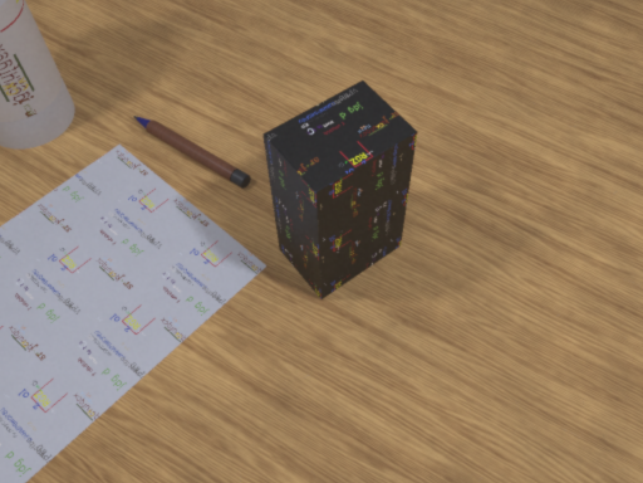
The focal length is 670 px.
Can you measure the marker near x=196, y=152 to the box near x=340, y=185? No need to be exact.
10 inches
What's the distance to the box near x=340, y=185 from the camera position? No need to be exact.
19 inches
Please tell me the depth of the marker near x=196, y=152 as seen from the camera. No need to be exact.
26 inches
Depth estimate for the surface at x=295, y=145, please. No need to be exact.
19 inches
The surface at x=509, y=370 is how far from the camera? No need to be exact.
22 inches
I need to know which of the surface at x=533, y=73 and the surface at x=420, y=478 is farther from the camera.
the surface at x=533, y=73
